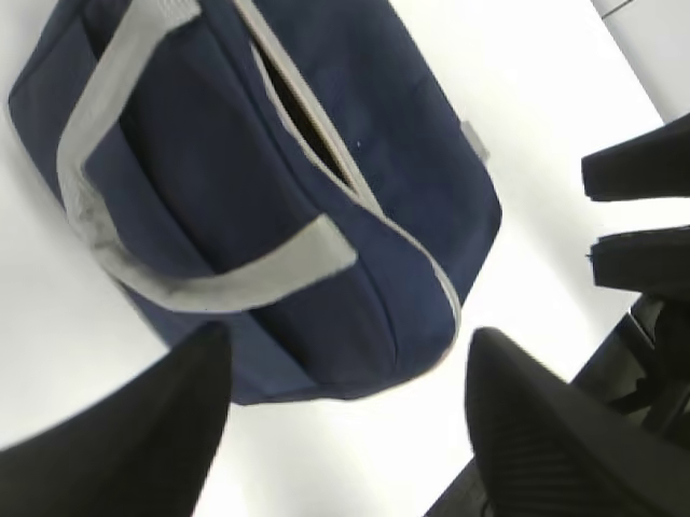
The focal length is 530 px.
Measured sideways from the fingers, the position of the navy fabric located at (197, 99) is 5.4 centimeters to the left.
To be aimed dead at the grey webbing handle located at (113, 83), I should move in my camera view up.
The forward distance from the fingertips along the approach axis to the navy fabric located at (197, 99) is 8.8 centimeters.
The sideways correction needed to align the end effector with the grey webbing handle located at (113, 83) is 8.8 centimeters to the left.
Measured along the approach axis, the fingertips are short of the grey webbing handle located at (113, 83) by 10.2 centimeters.
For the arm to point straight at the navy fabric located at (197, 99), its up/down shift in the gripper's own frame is 5.2 centimeters up.
